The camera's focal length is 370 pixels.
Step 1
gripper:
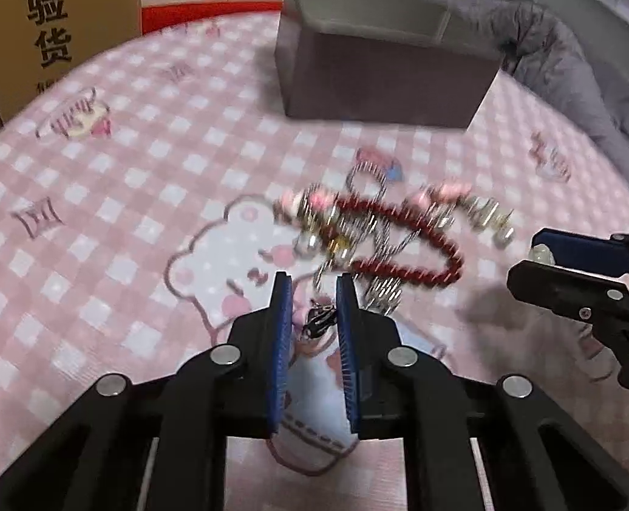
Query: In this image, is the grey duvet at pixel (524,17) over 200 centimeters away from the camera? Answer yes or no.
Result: no
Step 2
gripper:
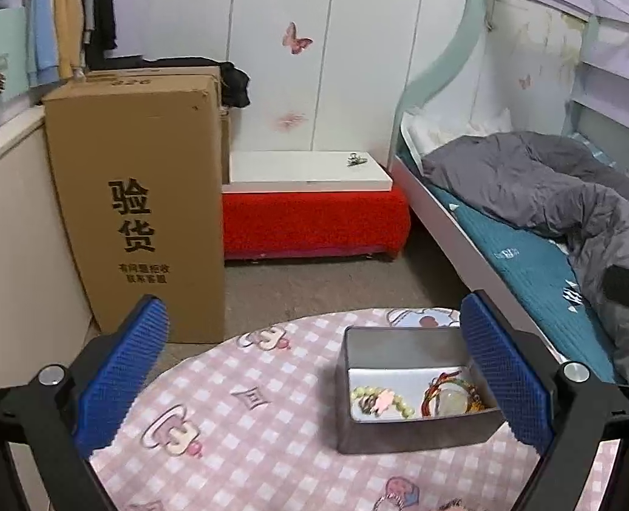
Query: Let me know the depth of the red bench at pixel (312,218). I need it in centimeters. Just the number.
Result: 142.1
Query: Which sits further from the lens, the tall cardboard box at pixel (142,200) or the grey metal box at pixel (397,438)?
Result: tall cardboard box
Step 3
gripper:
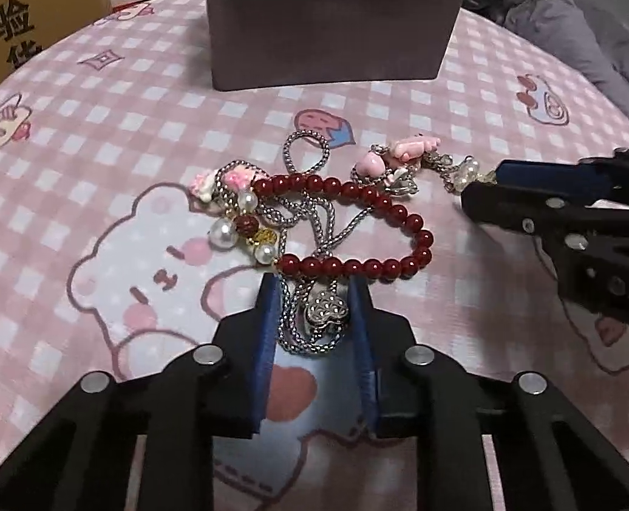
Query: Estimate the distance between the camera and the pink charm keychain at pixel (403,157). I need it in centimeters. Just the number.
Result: 15.4
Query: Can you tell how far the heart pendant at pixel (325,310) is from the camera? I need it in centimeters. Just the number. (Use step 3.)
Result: 12.9
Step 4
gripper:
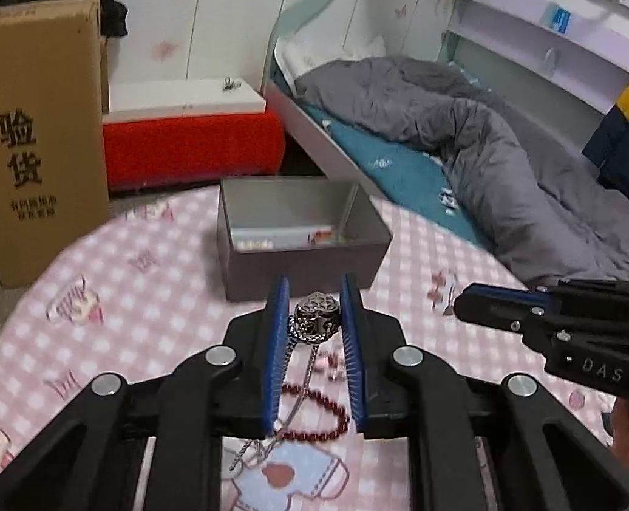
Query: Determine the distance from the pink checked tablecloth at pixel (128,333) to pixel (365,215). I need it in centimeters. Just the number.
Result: 24.8
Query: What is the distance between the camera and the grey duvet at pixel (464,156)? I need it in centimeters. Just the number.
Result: 113.7
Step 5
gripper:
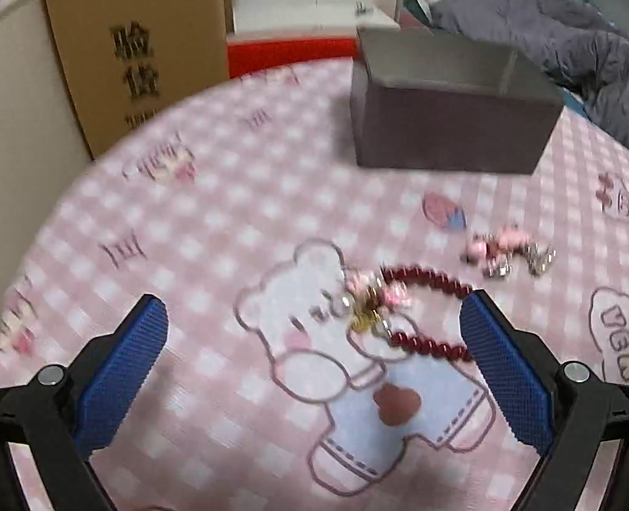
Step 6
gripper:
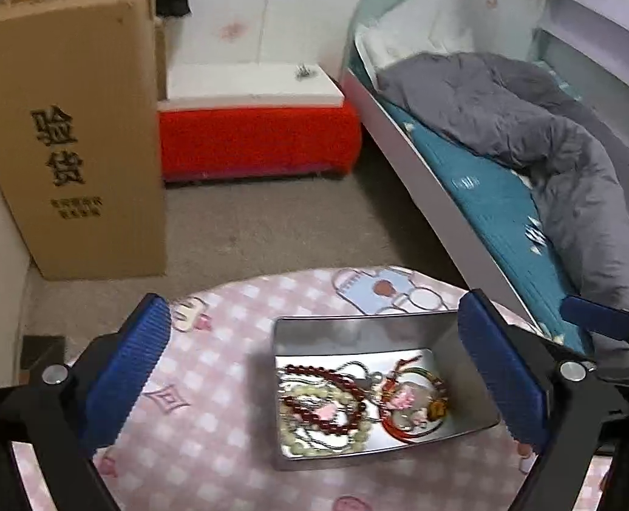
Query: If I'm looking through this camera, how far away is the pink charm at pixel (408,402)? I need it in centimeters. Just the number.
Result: 27.6
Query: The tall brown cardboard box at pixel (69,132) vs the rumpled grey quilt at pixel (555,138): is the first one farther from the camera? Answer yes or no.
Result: no
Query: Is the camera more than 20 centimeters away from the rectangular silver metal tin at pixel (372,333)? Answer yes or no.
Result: yes
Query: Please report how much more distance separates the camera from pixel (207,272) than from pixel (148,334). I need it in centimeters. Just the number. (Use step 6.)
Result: 108.4
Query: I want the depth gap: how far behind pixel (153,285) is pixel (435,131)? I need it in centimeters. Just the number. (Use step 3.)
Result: 5.8
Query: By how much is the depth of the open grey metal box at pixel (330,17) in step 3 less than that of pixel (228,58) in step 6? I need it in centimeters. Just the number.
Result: 117.0
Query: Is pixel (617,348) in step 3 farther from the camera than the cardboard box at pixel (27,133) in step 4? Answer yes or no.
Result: no
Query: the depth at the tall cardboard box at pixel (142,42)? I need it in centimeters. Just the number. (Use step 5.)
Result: 73.4
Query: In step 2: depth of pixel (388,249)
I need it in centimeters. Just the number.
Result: 161.1
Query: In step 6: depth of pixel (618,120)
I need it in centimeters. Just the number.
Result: 129.7
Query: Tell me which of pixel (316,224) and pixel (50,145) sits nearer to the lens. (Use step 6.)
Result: pixel (50,145)
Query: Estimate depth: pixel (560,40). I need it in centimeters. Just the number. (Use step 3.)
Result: 61.3
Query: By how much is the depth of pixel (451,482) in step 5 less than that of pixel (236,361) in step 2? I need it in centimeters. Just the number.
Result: 22.0
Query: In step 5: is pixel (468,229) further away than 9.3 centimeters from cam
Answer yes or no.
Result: yes
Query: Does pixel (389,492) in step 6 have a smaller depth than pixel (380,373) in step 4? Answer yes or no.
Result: no
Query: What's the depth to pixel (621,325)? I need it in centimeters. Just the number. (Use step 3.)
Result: 13.7
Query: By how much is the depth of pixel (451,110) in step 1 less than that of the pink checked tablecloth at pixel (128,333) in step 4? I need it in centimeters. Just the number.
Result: 3.7
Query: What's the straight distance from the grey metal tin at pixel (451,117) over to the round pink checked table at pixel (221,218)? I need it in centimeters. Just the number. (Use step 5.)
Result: 15.4
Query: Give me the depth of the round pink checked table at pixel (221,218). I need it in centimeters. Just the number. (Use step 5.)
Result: 21.7
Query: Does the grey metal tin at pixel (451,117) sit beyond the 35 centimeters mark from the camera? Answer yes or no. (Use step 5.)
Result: no
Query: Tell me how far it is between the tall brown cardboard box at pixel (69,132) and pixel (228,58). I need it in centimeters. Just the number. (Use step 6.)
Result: 86.3
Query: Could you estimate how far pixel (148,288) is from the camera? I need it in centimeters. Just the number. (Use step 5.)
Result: 18.6
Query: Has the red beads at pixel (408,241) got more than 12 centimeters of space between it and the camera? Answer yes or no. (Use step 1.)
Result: yes
